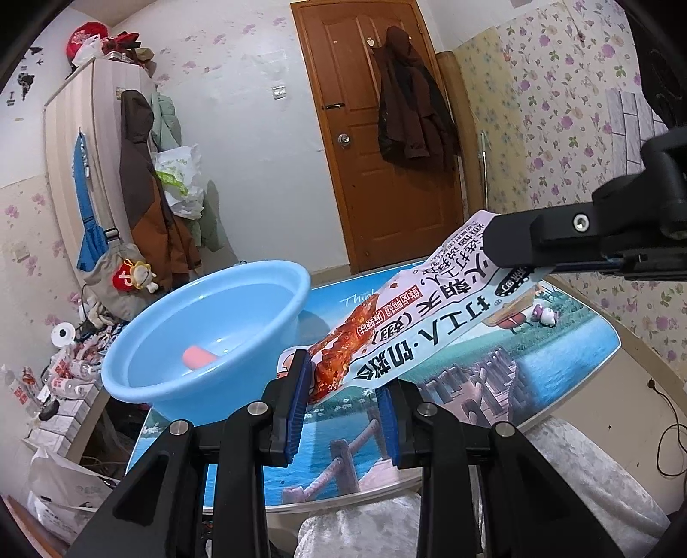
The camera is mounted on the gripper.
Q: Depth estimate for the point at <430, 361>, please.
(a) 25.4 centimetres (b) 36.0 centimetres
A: (a)
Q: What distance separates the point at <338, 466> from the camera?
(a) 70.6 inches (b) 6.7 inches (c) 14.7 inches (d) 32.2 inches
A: (b)
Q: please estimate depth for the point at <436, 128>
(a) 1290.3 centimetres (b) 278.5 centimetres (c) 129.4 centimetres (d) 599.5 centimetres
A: (c)
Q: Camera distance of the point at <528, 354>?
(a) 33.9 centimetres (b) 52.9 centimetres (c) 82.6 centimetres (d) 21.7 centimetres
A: (d)
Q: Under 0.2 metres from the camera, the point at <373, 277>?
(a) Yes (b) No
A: (b)
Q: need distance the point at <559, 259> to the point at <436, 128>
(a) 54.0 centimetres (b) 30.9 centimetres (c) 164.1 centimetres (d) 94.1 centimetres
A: (c)
